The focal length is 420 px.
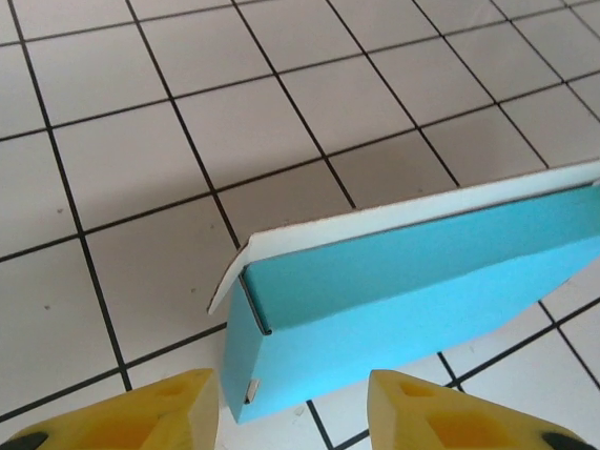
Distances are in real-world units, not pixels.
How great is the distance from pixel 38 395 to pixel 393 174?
304mm

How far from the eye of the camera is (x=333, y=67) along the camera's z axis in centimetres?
40.8

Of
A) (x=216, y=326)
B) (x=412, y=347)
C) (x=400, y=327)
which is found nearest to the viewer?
(x=400, y=327)

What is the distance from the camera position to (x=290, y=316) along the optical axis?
0.140 m

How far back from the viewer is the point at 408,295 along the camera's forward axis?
158 mm

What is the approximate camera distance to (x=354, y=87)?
40.1 cm

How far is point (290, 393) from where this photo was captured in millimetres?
229

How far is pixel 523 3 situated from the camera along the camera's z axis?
1.692 feet

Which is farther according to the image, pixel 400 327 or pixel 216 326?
pixel 216 326

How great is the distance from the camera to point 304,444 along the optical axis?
0.827ft

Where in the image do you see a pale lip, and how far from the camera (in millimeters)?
(425, 201), 160 millimeters

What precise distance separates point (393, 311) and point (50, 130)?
301mm

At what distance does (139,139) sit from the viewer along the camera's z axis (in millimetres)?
333

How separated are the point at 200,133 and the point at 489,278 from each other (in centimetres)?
25.3

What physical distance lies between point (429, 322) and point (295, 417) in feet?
0.366

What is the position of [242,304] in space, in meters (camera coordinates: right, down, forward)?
(-0.021, 0.029, 0.150)

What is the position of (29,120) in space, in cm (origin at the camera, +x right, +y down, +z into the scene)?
(-21.5, -8.3, 32.3)

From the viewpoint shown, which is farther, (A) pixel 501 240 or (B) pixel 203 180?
(B) pixel 203 180
